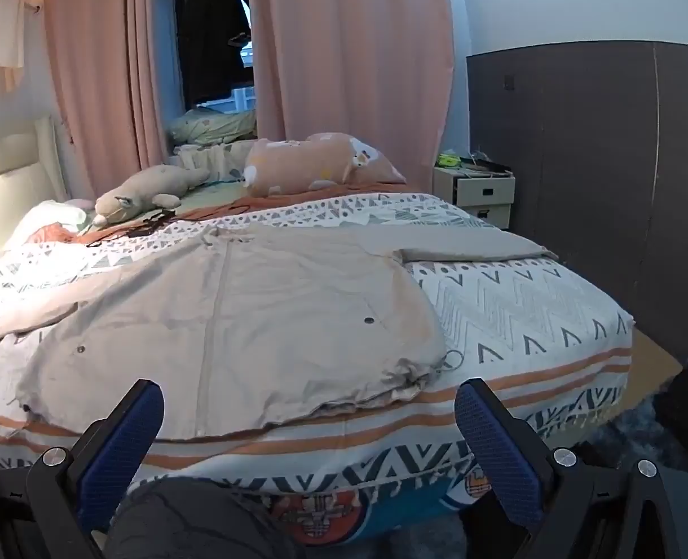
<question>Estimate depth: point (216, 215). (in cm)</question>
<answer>That's 118.7 cm.</answer>
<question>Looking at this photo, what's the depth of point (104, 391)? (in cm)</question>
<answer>Point (104, 391) sits about 36.3 cm away.</answer>
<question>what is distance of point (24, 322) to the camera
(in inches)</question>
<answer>Somewhere near 21.1 in.</answer>
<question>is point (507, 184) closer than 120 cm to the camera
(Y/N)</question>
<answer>N</answer>
